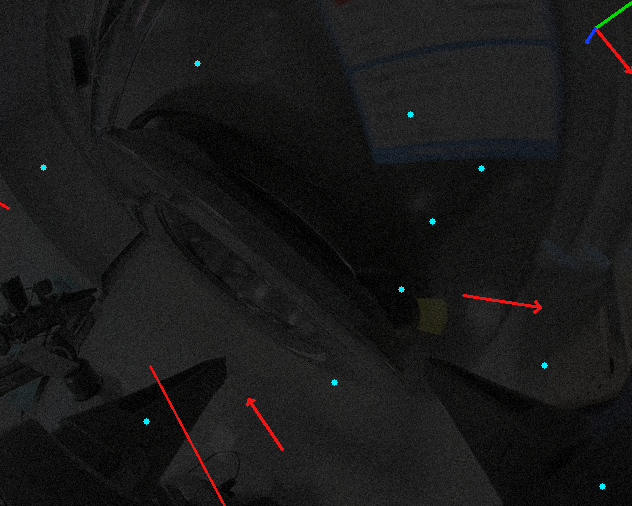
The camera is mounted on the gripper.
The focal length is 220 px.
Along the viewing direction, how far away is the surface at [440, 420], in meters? 0.40
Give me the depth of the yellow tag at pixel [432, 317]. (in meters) 0.14
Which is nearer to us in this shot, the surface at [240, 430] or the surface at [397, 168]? surface at [397, 168]
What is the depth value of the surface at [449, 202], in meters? 0.08
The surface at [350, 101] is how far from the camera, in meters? 0.07
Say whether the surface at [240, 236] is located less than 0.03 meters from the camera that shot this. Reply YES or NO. NO
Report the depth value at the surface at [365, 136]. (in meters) 0.07
